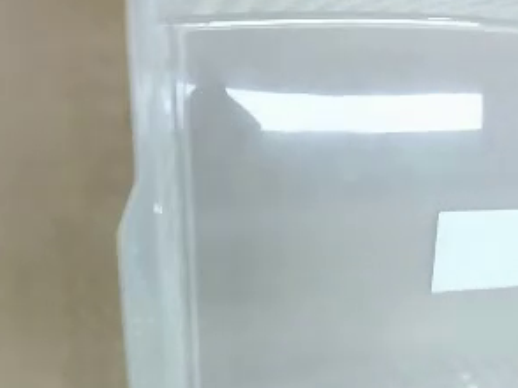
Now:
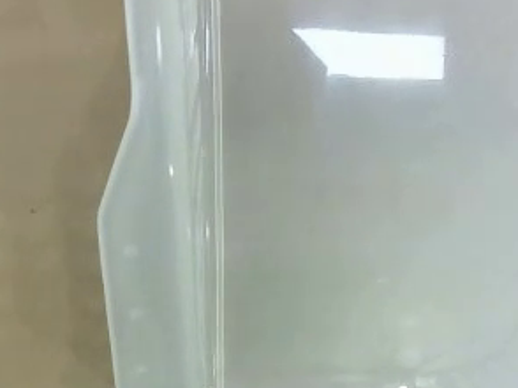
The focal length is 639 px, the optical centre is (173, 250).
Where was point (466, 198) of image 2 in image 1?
out of view
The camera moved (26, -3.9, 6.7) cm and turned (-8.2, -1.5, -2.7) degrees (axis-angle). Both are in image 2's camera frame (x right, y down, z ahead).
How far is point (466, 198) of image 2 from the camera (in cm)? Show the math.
Match in image 1: out of view, so can't triangulate
Depth by eye ≈ 17.3 cm
